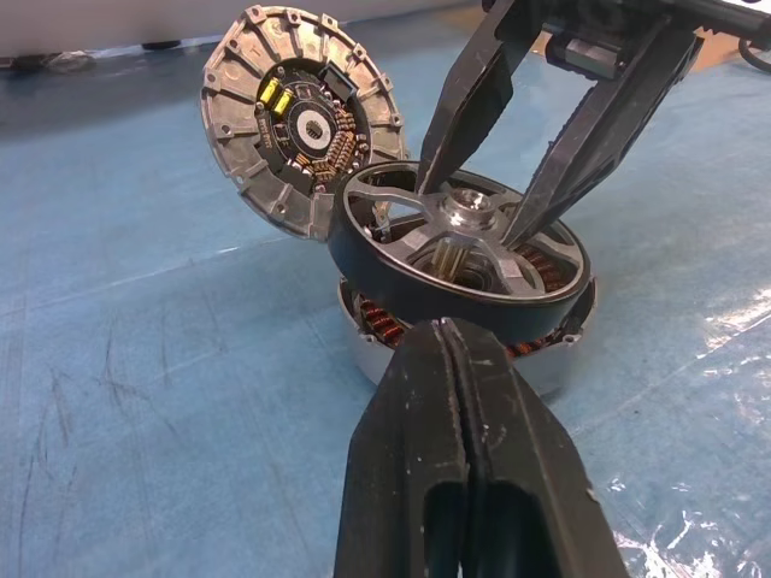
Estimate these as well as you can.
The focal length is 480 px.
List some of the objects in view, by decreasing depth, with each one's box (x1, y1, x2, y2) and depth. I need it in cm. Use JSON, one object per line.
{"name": "round metal motor cover", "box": [201, 6, 407, 241], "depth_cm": 19.0}
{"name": "round metal motor cover", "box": [328, 171, 590, 343], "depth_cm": 12.5}

